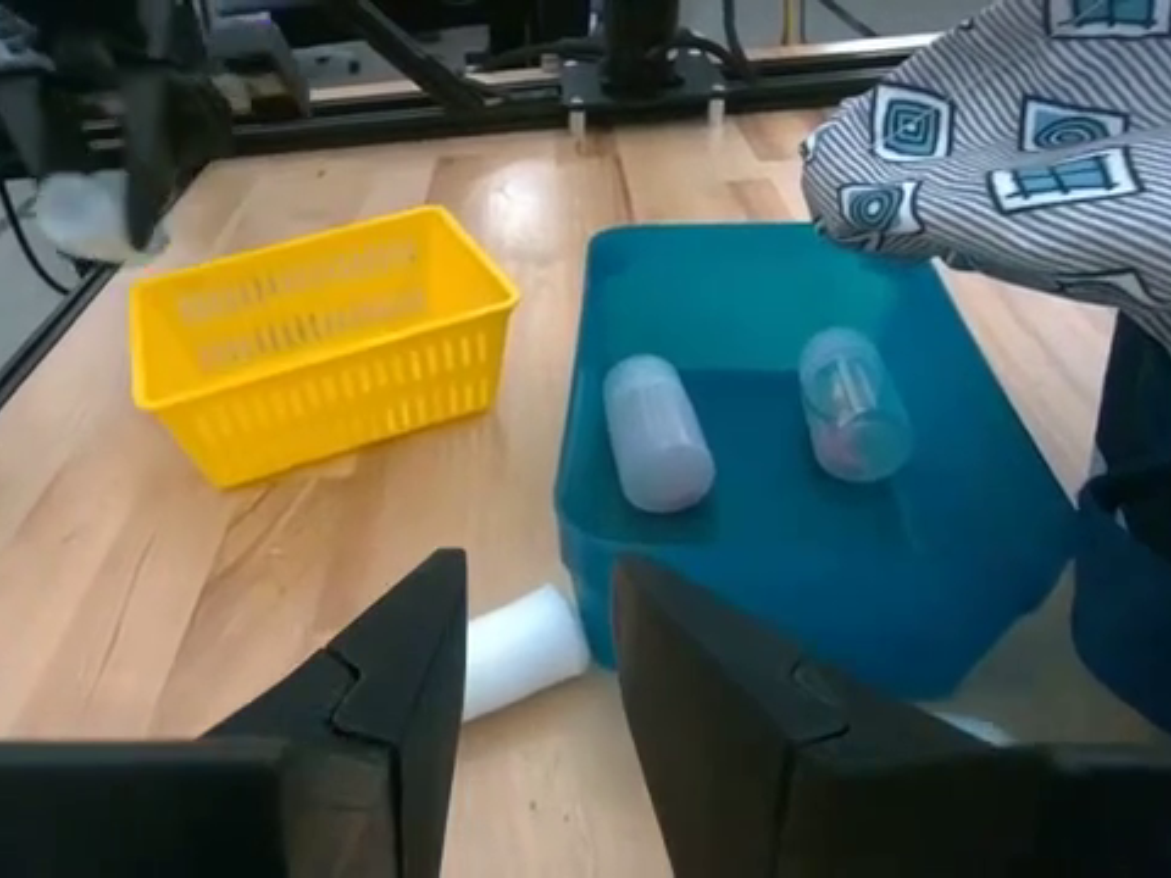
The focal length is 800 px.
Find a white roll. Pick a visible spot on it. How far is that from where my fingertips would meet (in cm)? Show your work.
Where the fingertips would meet: at (556, 583), depth ≈ 10.9 cm
White roll: at (525, 635), depth ≈ 23.4 cm
Ahead = object depth − fingertip depth = 23.4 − 10.9 = 12.5 cm
Right of the fingertips ≈ 0.3 cm
Down from the fingertips ≈ 3.7 cm
Distance = √(ahead² + right² + down²) = √(12.5² + 0.3² + 3.7²) = 13.0 cm
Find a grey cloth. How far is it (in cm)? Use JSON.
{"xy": [1047, 157], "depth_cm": 14.3}
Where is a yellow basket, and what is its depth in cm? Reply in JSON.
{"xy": [384, 345], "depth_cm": 30.5}
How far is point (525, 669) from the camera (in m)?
0.232
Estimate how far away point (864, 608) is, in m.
0.203
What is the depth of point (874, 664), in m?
0.219
